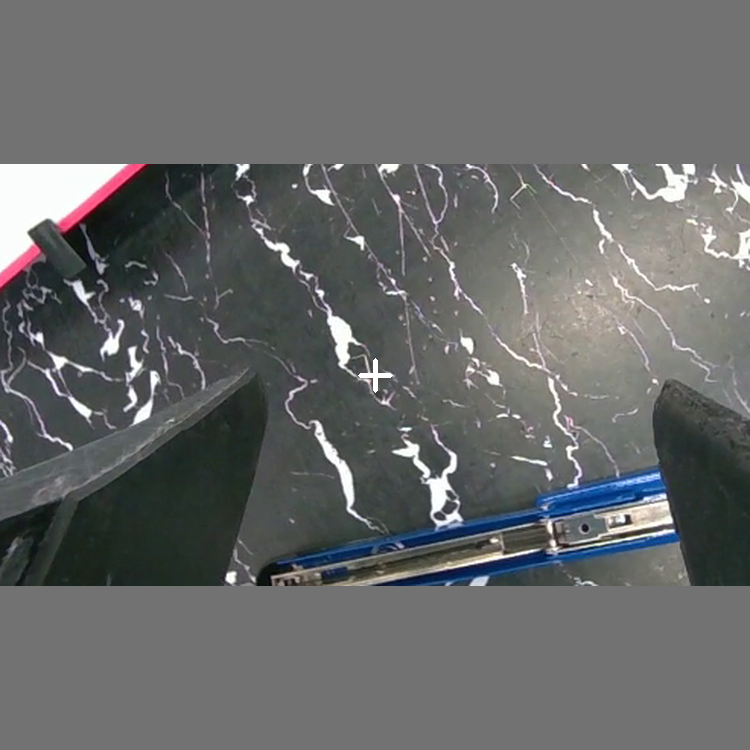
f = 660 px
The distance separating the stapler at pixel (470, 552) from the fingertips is 18.1 cm.
